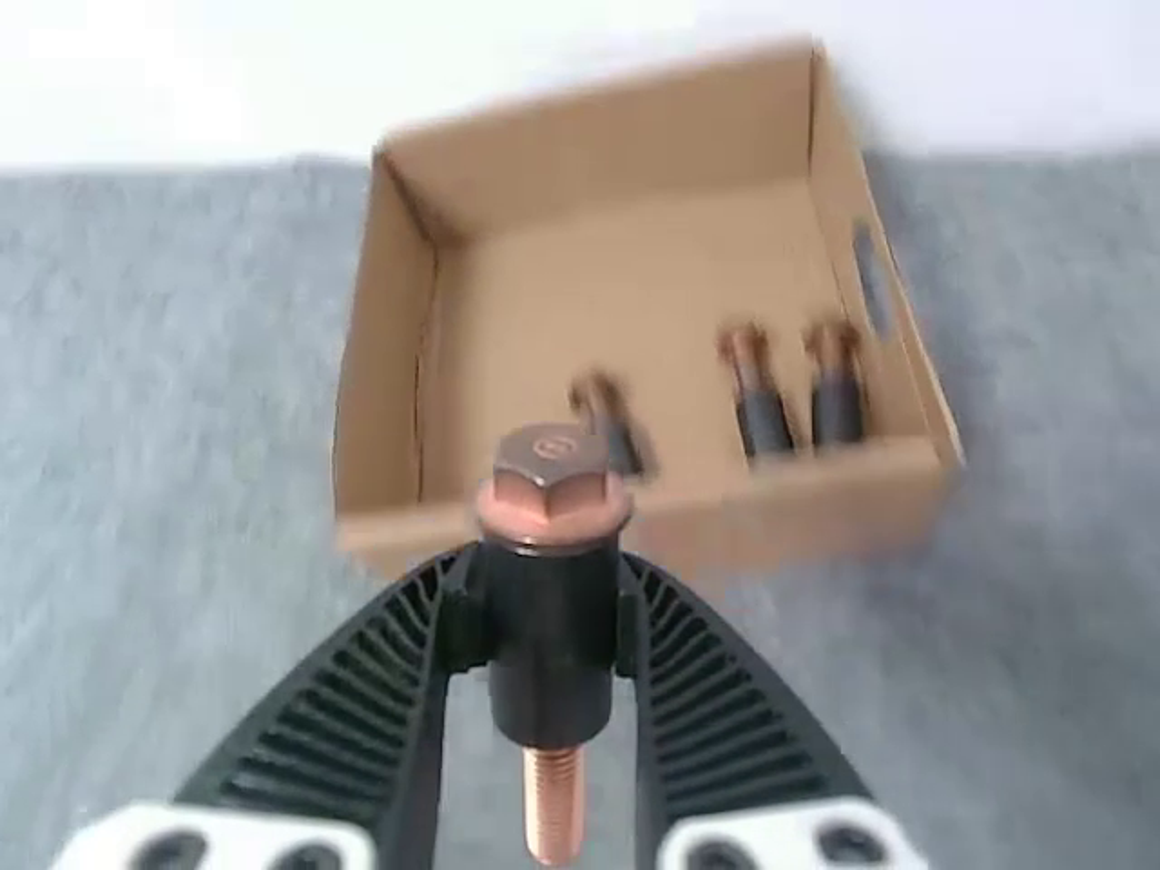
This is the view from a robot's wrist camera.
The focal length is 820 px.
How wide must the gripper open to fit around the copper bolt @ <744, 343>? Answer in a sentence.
The width of the copper bolt @ <744, 343> is 0.7 inches.

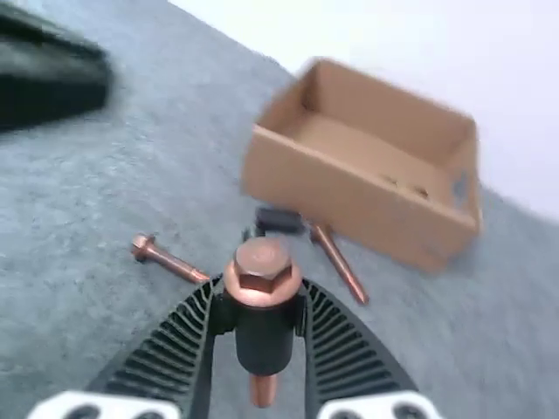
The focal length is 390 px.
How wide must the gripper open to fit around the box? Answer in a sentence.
The width of the box is 7.7 inches.

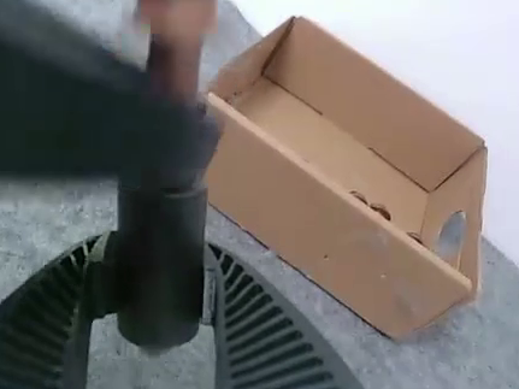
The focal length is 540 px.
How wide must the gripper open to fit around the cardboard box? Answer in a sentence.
The width of the cardboard box is 7.8 inches.

